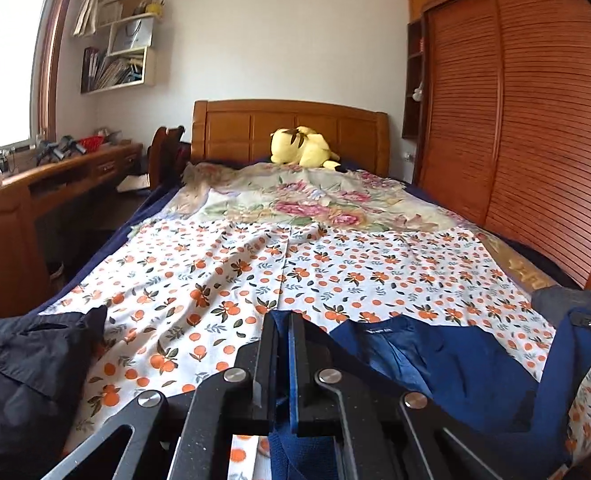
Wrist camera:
the dark blue suit jacket at pixel (447,365) depth estimate (cm)	36.3
pixel of the yellow plush toy	(300,146)
